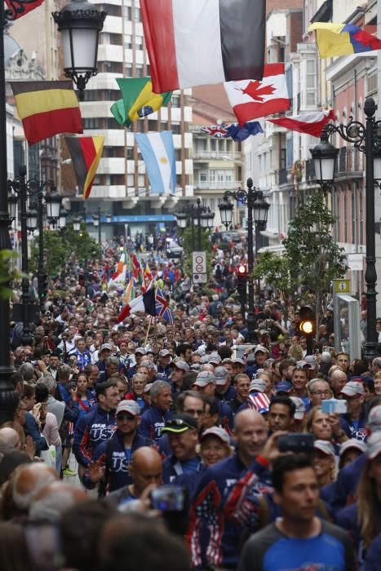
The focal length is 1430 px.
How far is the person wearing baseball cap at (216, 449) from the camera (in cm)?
874.2
